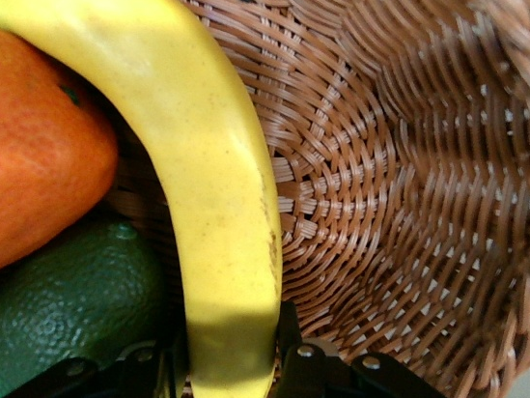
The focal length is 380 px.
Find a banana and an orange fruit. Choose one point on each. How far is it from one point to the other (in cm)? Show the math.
Banana: pixel (200, 147), depth ≈ 10.8 cm
Orange fruit: pixel (15, 147), depth ≈ 9.8 cm
Offset in the image plane ≈ 4.7 cm
Depth offset = 10.8 - 9.8 = 1.0 cm
Total distance = sqrt(offset in the image plane^2 + depth offset^2) = sqrt(4.7^2 + 1.0^2) = 4.8 cm
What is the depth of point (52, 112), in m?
0.11
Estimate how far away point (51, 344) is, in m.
0.12
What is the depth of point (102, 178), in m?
0.12
